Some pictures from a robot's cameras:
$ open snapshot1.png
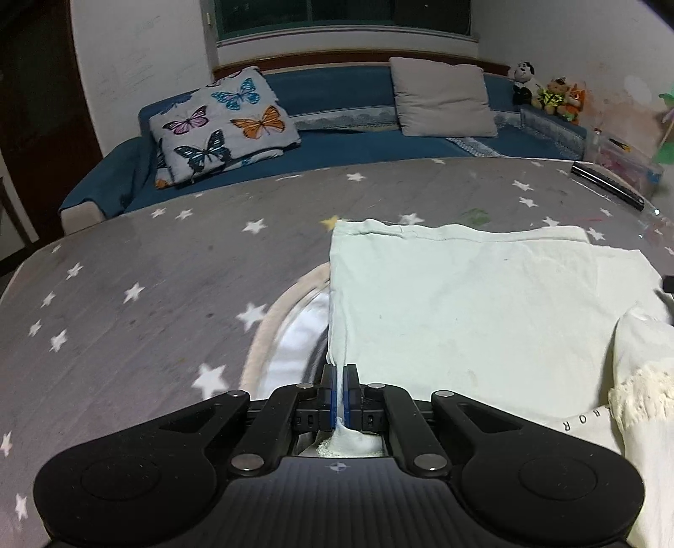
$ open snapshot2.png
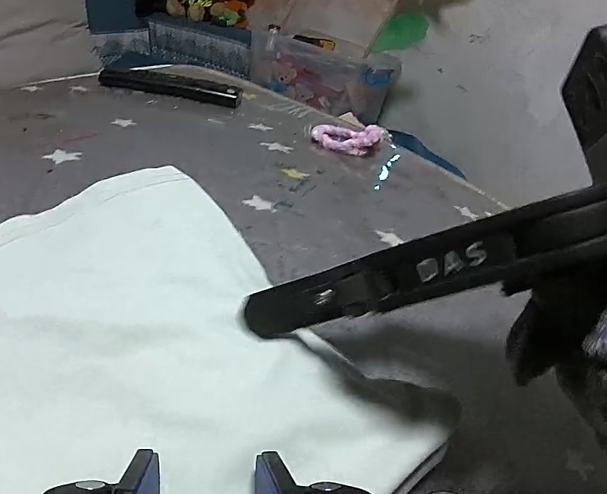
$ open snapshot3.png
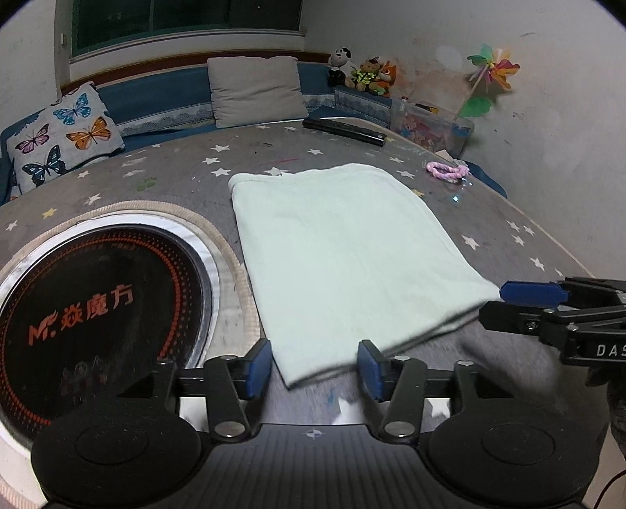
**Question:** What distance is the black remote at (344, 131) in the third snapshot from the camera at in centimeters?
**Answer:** 49.2cm

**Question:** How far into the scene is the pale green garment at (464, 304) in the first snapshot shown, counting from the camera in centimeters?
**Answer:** 20.4cm

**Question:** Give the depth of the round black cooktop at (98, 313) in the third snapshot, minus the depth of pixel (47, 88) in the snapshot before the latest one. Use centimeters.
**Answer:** -35.5cm

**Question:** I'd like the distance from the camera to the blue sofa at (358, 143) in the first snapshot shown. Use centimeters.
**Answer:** 136.9cm

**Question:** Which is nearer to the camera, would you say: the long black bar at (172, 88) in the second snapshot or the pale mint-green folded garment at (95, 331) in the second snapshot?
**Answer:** the pale mint-green folded garment

